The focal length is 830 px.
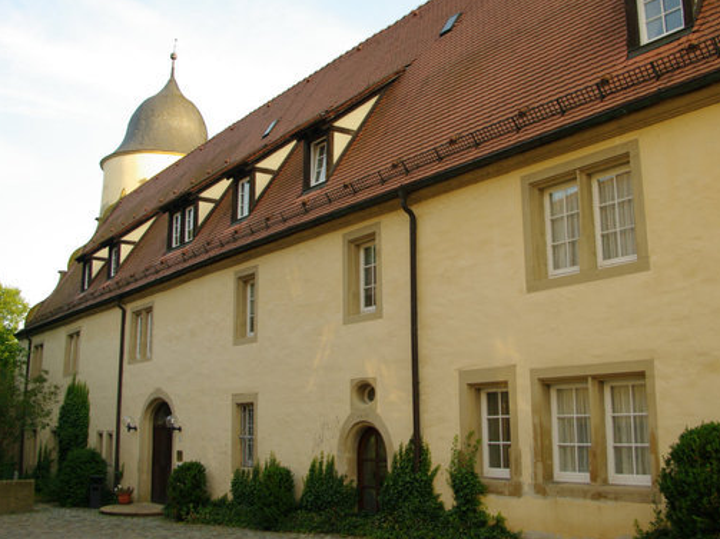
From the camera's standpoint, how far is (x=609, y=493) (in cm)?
985

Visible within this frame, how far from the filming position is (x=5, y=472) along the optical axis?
2729 centimetres

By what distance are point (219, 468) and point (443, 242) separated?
8.01 m

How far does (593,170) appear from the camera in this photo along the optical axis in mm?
10822

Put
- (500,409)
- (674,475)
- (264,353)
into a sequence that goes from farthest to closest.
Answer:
(264,353)
(500,409)
(674,475)

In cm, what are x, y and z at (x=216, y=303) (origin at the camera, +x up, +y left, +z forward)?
(-76, 318, 1875)

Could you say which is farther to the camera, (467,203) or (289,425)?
(289,425)

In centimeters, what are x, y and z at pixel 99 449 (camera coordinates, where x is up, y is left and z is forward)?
(-510, 735, 2405)

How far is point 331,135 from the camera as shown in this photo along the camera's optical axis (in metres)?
16.4

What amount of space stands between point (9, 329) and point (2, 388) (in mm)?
28552

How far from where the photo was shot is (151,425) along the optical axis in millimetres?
21397

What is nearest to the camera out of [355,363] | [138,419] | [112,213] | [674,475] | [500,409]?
[674,475]

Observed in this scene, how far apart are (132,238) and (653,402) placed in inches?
776

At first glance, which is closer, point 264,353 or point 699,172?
point 699,172

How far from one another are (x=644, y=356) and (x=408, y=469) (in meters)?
4.38

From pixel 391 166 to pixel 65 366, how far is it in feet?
58.4

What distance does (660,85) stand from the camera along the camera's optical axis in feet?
32.7

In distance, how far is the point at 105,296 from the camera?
24673 mm

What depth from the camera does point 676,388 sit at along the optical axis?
30.6 ft

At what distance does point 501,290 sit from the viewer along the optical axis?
38.2 ft

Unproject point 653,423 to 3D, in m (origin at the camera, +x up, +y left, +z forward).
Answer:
(-1.80, -3.42, 9.57)

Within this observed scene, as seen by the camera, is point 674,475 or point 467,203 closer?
point 674,475

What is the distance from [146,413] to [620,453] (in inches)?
557
